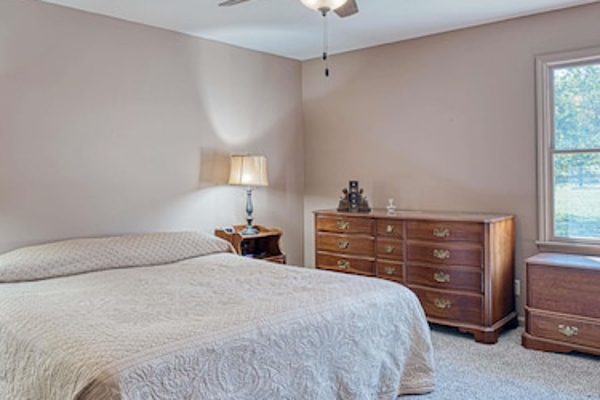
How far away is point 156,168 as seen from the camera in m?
4.12

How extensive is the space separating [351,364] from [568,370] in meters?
1.68

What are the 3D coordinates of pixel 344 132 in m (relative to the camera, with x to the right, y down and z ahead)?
(0.45, -0.71, 5.24)

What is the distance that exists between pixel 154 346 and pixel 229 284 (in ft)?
3.33

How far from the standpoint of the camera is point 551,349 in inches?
145

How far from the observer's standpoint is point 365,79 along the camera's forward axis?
5.05 metres

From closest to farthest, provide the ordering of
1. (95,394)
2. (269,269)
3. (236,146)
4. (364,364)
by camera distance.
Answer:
(95,394) → (364,364) → (269,269) → (236,146)

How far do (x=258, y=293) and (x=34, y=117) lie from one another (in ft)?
6.81

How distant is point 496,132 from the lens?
170 inches

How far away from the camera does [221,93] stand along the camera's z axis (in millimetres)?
4635

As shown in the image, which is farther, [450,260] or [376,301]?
[450,260]

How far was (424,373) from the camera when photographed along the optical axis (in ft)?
9.69

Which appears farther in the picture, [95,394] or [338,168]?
[338,168]

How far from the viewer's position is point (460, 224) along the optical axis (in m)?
3.89

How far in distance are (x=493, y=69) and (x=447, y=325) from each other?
2.11 meters

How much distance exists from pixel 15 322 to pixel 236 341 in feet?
3.34

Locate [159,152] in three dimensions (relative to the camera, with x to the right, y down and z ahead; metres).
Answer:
(-1.18, -0.40, 4.14)

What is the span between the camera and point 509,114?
4256 millimetres

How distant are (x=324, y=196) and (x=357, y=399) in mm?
3109

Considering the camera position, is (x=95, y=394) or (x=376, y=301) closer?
(x=95, y=394)

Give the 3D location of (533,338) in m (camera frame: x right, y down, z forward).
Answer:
(1.61, 0.95, 3.75)

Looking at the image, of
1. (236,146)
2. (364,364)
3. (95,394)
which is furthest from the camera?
(236,146)

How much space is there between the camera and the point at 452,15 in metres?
4.02
